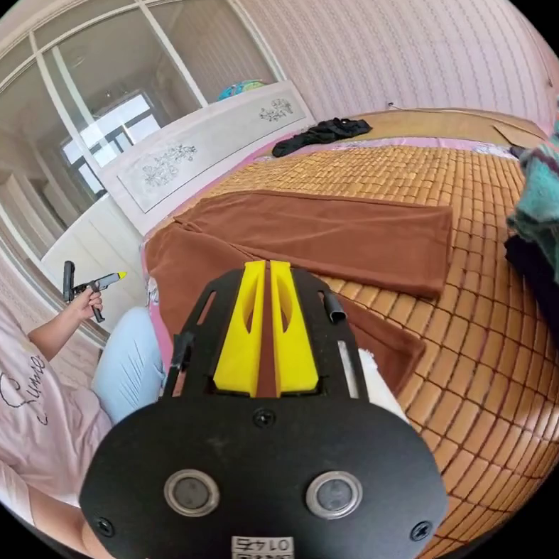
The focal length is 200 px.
Not the pixel distance, the real one: how far is the spot at pixel x=202, y=229 from the spot at pixel x=393, y=155, in inches? Round it. Answer: approx. 24 inches
Which is farther out, the spot at pixel x=139, y=222 or the spot at pixel x=295, y=180? Answer: the spot at pixel x=139, y=222
camera to the spot at pixel x=342, y=339 distance pls
Measure in inches. Round it. Answer: approx. 3 inches
closest to cam between the spot at pixel x=393, y=155 and the spot at pixel x=312, y=361? Answer: the spot at pixel x=312, y=361
Measure the straight-line distance from the spot at pixel x=295, y=180 to the spot at pixel x=312, y=361. Measure in inches. Round it. Answer: approx. 25 inches
If you measured straight from the spot at pixel x=388, y=160 to the spot at pixel x=342, y=339 with a ruler, what would you get, in inches? Round it. Answer: approx. 24 inches
